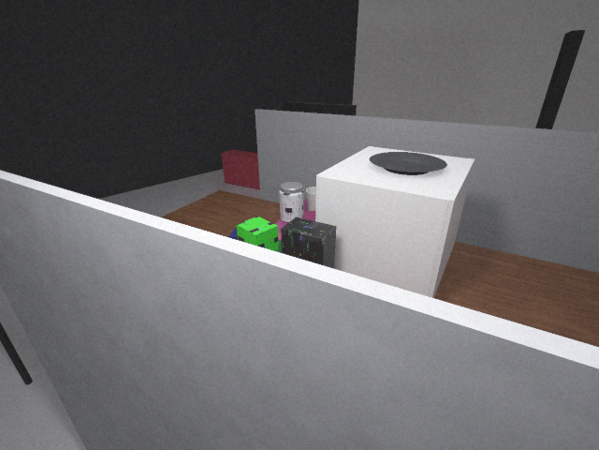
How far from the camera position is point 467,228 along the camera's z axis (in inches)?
47.25

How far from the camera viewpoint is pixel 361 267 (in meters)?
0.728

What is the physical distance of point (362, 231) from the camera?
27.15 inches

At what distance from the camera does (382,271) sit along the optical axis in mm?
703

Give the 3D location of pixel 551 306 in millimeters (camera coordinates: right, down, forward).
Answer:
(541, 174, 691)

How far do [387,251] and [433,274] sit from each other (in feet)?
0.329

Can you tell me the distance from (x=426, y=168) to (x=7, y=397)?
76.50 inches

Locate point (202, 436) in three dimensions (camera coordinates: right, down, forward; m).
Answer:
(-0.156, 0.340, 0.519)

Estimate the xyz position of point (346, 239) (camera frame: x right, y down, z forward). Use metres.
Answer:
(0.106, 0.032, 0.720)

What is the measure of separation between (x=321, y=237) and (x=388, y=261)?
0.531 feet

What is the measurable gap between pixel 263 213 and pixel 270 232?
0.388m

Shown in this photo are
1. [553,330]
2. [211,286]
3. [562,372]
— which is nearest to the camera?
[562,372]

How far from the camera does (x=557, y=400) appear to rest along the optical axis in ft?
0.671

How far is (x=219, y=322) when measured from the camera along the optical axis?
0.360 meters

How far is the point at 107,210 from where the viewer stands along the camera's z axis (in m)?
0.389

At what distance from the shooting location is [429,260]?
0.635 meters

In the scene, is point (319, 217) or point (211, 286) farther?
point (319, 217)

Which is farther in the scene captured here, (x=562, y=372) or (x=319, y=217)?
(x=319, y=217)

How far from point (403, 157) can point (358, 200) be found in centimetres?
21.9

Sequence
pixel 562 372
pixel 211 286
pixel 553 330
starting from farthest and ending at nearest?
pixel 553 330
pixel 211 286
pixel 562 372

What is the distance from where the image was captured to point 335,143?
1.322 metres

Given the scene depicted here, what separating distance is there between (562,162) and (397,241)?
2.383ft

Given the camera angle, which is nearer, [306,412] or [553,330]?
[306,412]
